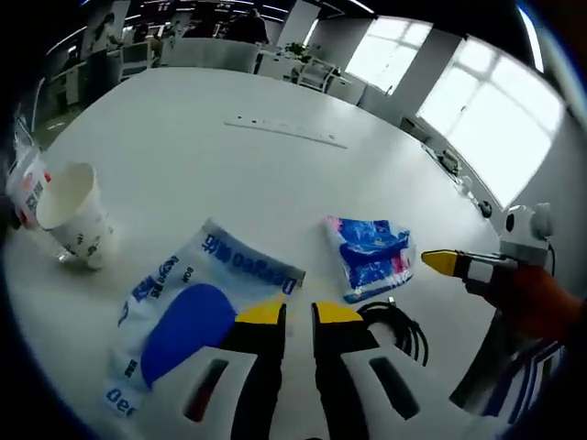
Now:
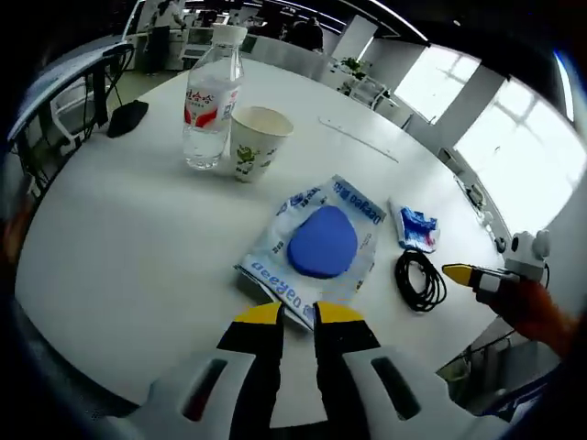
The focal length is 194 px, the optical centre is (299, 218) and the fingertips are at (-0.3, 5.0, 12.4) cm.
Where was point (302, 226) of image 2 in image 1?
[154, 332]
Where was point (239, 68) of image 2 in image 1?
out of view
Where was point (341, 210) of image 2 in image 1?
[216, 286]
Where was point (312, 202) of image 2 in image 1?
[169, 284]
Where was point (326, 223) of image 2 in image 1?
[191, 315]
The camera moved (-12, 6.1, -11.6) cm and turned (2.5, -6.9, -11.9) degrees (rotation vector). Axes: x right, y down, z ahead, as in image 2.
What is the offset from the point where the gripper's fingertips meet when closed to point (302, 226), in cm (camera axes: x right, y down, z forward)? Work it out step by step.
Match in image 1: (154, 332)
Lens distortion: too large to triangulate
Estimated depth ~ 22.1 cm
Right of the camera = (x - centre x) * depth / focal length = (302 - 299) * 22.1 / 194 = 0.3 cm
Down from the camera = (y - centre y) * depth / focal length = (226 - 218) * 22.1 / 194 = 0.9 cm
Offset = (right, down, depth) - fingertips = (0.3, 0.9, 22.1) - (-0.3, 5.0, 12.4) = (0.6, -4.1, 9.7) cm
Between the fingers? no
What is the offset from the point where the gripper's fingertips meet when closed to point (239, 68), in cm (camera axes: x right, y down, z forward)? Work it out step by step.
Match in image 1: out of view, so can't triangulate
Estimated depth ~ 14.4 cm
Right of the camera ~ -5.9 cm
Down from the camera ~ -15.0 cm
Offset = (right, down, depth) - fingertips = (-5.9, -15.0, 14.4) - (-0.3, 5.0, 12.4) = (-5.6, -20.0, 2.0) cm
Between the fingers? no
